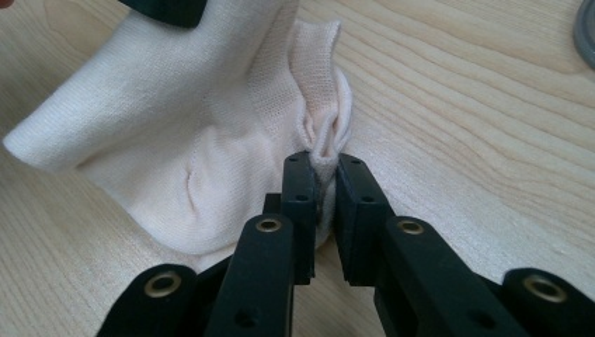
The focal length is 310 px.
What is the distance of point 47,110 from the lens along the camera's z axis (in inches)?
3.02

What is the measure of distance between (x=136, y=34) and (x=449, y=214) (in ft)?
0.368

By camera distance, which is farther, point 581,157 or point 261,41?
point 581,157

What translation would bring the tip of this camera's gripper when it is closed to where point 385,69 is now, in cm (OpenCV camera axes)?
(3.2, -5.3, 2.9)

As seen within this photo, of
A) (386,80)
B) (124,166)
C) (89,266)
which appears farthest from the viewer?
(386,80)

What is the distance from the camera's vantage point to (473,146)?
120 mm

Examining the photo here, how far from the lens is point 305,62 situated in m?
0.110

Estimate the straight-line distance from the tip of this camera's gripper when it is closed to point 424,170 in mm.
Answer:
41

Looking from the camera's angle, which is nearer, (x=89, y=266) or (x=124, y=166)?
(x=124, y=166)

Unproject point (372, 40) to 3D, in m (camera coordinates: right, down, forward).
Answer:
(0.038, -0.064, 0.151)

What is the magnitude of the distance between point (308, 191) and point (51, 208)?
11.6 centimetres

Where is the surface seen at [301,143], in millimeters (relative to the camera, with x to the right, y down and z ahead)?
(1, -8, 105)

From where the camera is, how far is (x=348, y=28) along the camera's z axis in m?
0.157

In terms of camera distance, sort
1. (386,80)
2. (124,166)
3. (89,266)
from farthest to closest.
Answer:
1. (386,80)
2. (89,266)
3. (124,166)

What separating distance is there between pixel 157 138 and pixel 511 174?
12.4 centimetres

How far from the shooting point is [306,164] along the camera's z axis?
0.293 feet

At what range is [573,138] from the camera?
118mm

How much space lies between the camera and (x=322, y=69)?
10.9 cm

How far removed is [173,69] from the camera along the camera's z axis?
8.1 centimetres

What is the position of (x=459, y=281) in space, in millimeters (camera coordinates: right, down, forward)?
(28, 19, 52)

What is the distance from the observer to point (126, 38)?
7.7 cm

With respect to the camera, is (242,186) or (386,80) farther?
(386,80)

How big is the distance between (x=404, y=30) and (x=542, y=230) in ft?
0.352

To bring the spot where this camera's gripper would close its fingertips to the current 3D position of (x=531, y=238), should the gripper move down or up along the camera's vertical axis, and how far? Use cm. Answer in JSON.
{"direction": "down", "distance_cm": 1.7}

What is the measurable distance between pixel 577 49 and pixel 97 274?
0.724ft

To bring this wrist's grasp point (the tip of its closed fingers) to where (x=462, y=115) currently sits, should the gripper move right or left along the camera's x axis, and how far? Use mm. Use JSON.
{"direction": "right", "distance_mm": 60}

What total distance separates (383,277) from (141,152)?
0.075m
